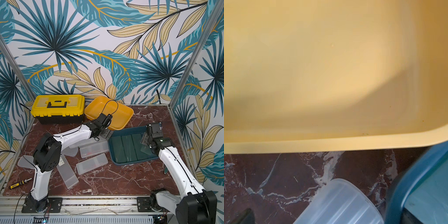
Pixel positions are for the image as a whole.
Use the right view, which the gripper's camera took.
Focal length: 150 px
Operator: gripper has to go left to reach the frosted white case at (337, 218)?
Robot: No.
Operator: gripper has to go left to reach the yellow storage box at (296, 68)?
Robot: Yes.
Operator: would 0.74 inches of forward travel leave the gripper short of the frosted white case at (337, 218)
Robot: Yes.
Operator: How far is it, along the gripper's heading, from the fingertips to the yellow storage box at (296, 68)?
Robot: 0.140 meters.
